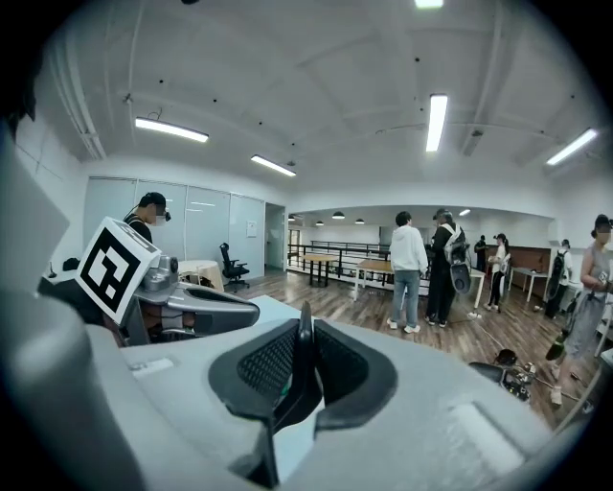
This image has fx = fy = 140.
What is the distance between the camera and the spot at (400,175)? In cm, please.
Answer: 296.6 cm
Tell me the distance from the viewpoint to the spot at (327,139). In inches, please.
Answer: 115.5 in
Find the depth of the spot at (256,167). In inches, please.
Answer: 145.1 in
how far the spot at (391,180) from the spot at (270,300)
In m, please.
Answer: 3.702 m
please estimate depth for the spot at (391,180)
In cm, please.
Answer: 309.9 cm
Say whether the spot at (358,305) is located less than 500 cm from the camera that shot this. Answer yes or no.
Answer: yes
